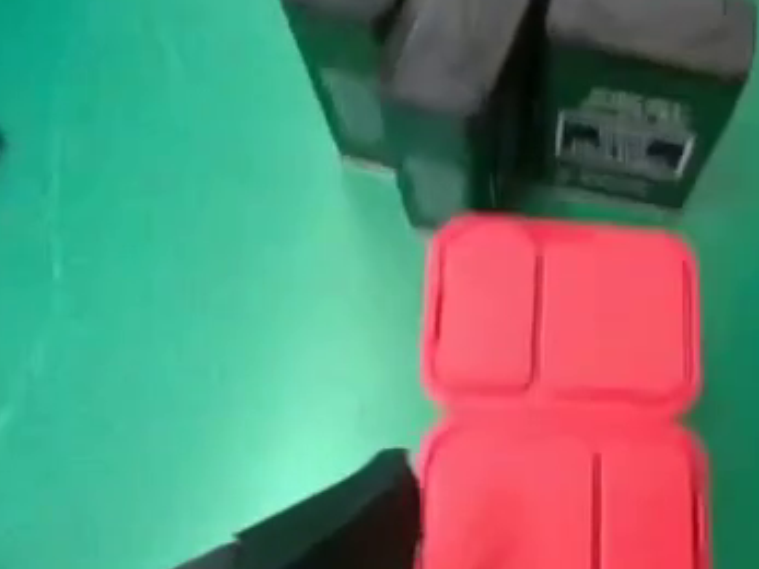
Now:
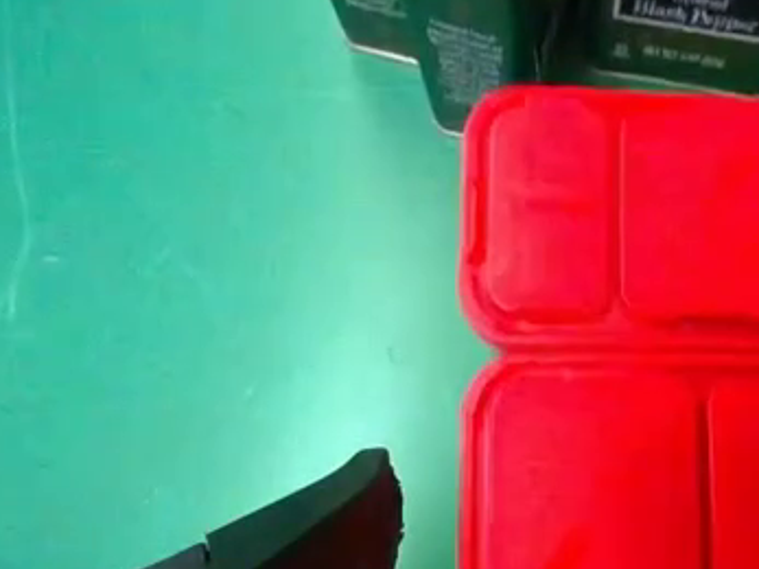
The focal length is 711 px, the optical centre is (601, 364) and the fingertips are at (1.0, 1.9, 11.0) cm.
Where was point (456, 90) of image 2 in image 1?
[425, 202]
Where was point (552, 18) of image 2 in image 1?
[503, 156]
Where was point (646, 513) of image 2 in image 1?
[551, 537]
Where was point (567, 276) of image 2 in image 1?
[500, 360]
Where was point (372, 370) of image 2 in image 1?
[346, 418]
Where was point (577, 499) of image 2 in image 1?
[499, 525]
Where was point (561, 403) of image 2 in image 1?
[491, 453]
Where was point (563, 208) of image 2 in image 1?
[500, 310]
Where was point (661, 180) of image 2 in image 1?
[575, 291]
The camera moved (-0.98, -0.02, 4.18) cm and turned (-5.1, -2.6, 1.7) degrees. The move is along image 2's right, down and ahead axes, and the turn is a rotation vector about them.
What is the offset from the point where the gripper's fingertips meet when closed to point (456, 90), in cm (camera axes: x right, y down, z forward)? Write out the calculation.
In image 1: (425, 202)
Lens distortion: small
Corrected for the turn = (425, 202) rotated by (5.1, 2.6, -1.7) degrees = (449, 141)
Parallax in y = 141 − 90 = 51 px
Pixels from centre = 141 − 364 = -223 px
Depth = (focal length × move down − pixels from centre × move ahead) ÷ parallax = (711 × (-0.02) − (-223) × 4.18) ÷ 51 = (-14.22 − (-932.14)) ÷ 51 = 917.92 ÷ 51 = 18.0 cm
Right of the camera = (x − centre x) × depth ÷ focal length = (456 − 601) × 18.0 ÷ 711 = -3.7 cm
Down from the camera = (y − centre y) × depth ÷ focal length = (90 − 364) × 18.0 ÷ 711 = -6.9 cm
Offset = (right, down, depth) − fingertips = (-3.7, -6.9, 18.0) − (1.0, 1.9, 11.0) = (-4.7, -8.8, 7.0) cm
If I closed now, would that point be between the fingertips? no
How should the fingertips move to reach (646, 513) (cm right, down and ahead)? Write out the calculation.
In image 1: (551, 537)
Lens distortion: small
Corrected for the turn = (551, 537) rotated by (5.1, 2.6, -1.7) degrees = (588, 472)
Parallax in x = 588 − 646 = -58 px
Pixels from centre = 588 − 601 = -13 px
Depth = (focal length × move right − pixels from centre × move ahead) ÷ parallax = (711 × (-0.98) − (-13) × 4.18) ÷ (-58) = (-696.78 − (-54.34)) ÷ (-58) = -642.44 ÷ (-58) = 11.1 cm
Right of the camera = (x − centre x) × depth ÷ focal length = (646 − 601) × 11.1 ÷ 711 = 0.7 cm
Down from the camera = (y − centre y) × depth ÷ focal length = (513 − 364) × 11.1 ÷ 711 = 2.3 cm
Offset = (right, down, depth) − fingertips = (0.7, 2.3, 11.1) − (1.0, 1.9, 11.0) = (-0.3, 0.4, 0.1) cm
If I closed now, would that point be between the fingertips? yes
